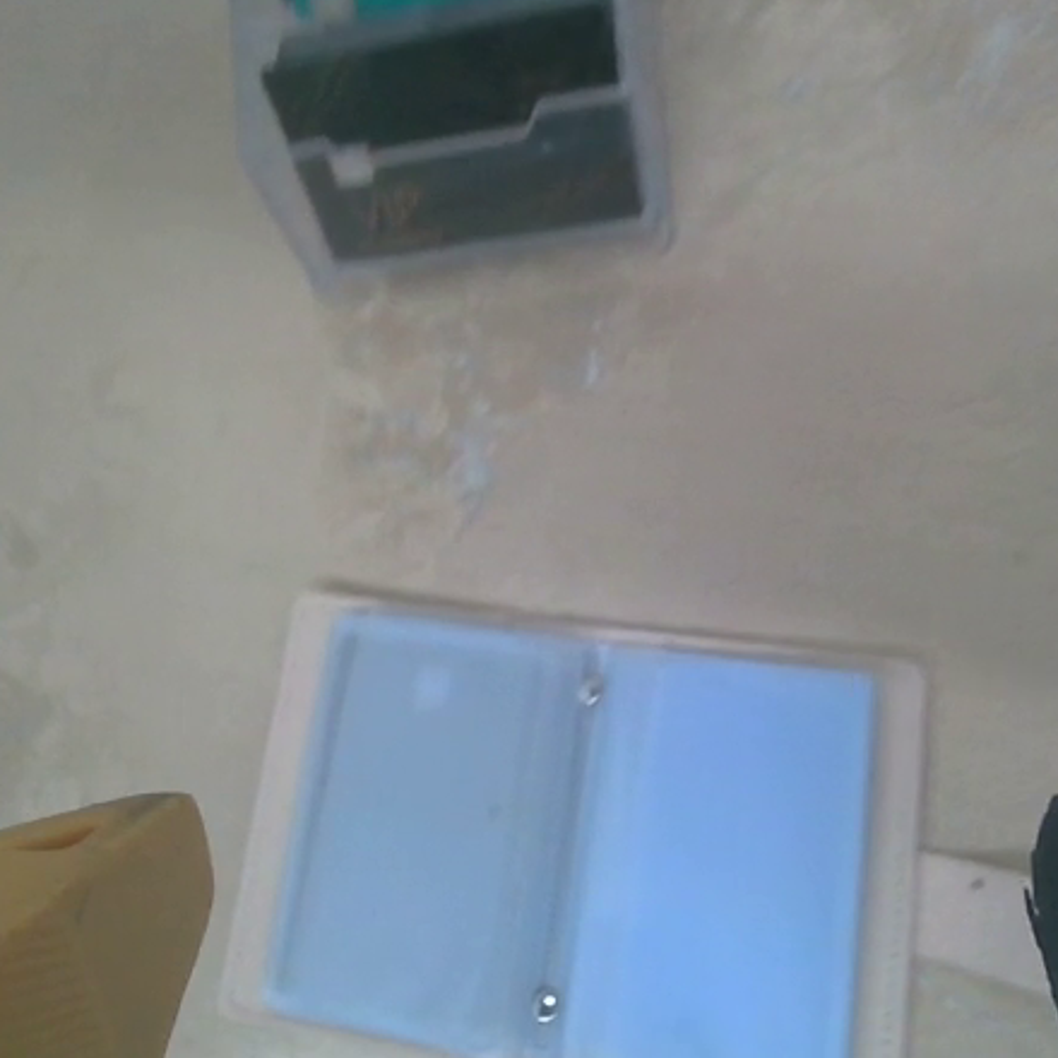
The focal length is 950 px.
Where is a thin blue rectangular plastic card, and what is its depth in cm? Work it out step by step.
Pixel: (587, 852)
Edges: (257, 812), (907, 888)
Size in the image = √((907 - 257)² + (888 - 812)²) = 654 px
True size ≈ 16.0 cm
Depth = focal length · true size / size in the image = 950 · 16.0 / 654 = 23.2 cm
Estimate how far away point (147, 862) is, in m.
0.084
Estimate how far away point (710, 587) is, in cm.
23.8
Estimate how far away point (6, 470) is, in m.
0.288
